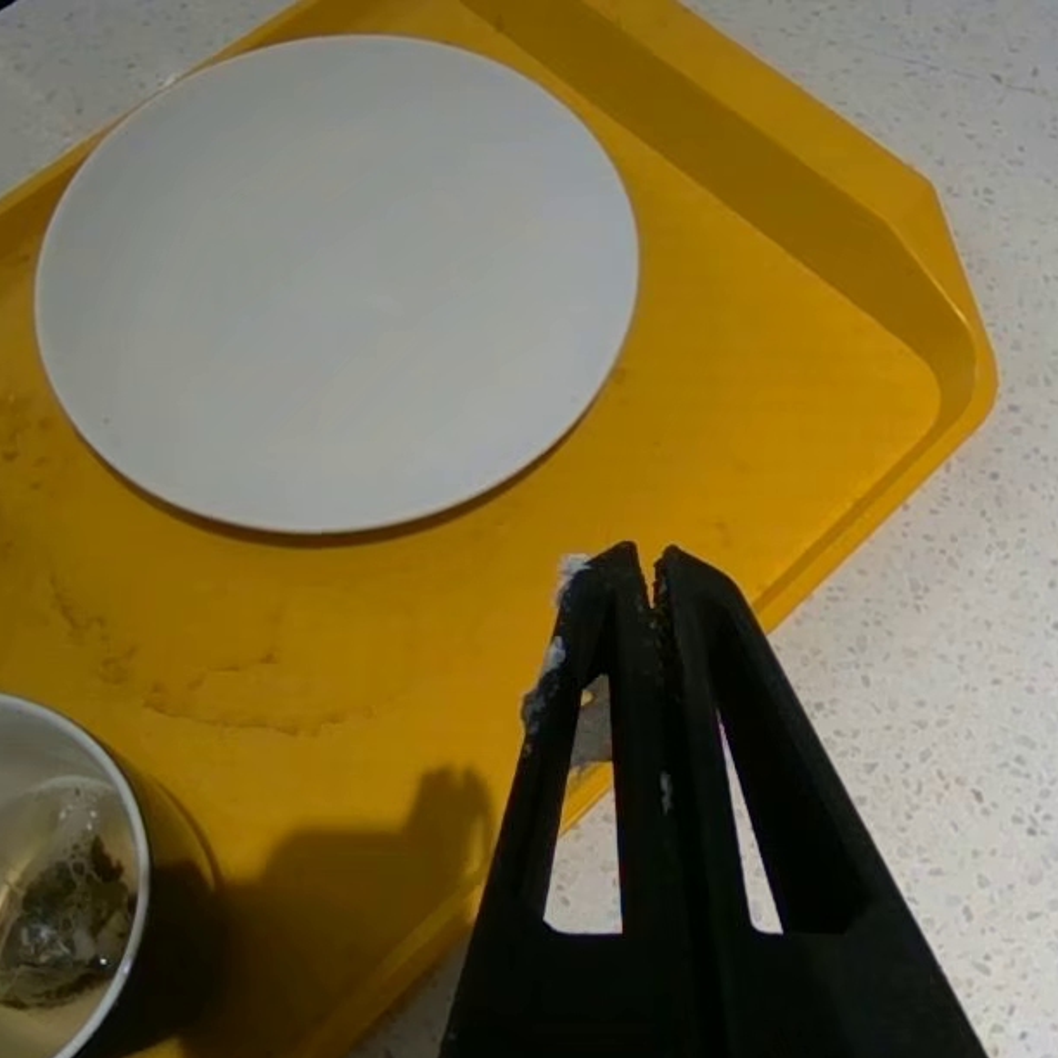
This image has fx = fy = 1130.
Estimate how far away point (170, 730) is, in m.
0.34
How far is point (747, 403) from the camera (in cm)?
38.7
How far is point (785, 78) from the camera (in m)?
0.41
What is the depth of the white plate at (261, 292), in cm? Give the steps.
Actual size: about 20.2 cm
Edge pixels: (37, 318), (636, 251)
Apparent size = sqrt((636 - 37)^2 + (318 - 251)^2) = 603 px
Distance = focal length * actual size / apparent size = 1130 * 20.2 / 603 = 37.9 cm
